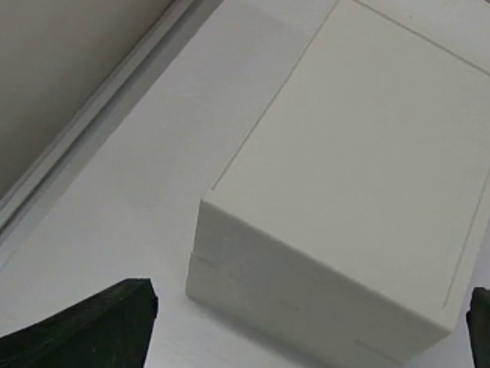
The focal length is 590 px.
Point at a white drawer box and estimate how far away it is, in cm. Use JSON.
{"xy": [342, 220], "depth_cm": 36.3}
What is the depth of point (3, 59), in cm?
43.9
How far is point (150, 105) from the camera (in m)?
0.55
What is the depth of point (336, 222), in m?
0.36
